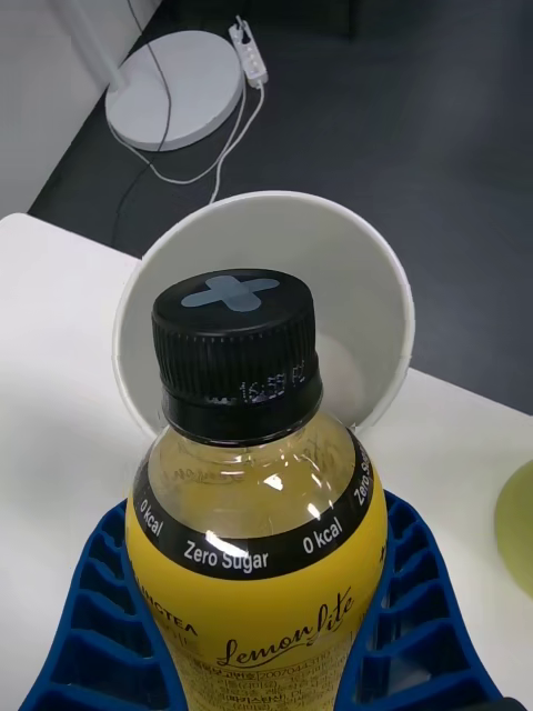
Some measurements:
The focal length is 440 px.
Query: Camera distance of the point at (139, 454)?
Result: Roughly 0.525 metres
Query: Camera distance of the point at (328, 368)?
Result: Roughly 0.497 metres
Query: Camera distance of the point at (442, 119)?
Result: Roughly 1.404 metres
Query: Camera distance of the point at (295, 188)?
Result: Roughly 1.436 metres
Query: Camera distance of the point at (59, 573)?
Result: Roughly 0.501 metres
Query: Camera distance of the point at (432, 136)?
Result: Roughly 1.392 metres
